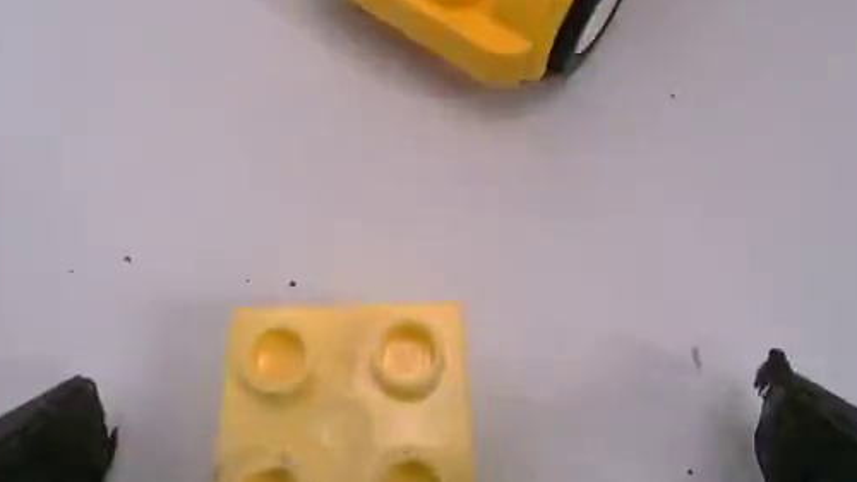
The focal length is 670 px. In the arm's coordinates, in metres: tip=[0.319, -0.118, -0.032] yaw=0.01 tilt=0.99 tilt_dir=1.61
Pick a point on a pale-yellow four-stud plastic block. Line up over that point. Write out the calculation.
Pale-yellow four-stud plastic block: at (343, 422)
Spot straight below the gripper: (434, 412)
Offset right in the picture: about -0.011 m
Offset up in the picture: about -0.003 m
Picture right, in the arm's axes = (cos(yaw), sin(yaw)) = (cos(0.01), sin(0.01)) = (1.000, 0.010)
Picture up, in the arm's axes = (-sin(yaw), cos(yaw)) = (-0.010, 1.000)
Move = offset right * picture right + offset up * picture up = -0.011 * (1.000, 0.010) + (-0.003) * (-0.010, 1.000) = (-0.011, -0.003) m
New position = tip + move = (0.319, -0.118) + (-0.011, -0.003) = (0.308, -0.121) m
Distance to move = sqrt((-0.011)^2 + (-0.003)^2) = 0.011 m
Lined up before moving (within 0.02 m)? 0.011 < 0.02, so yes
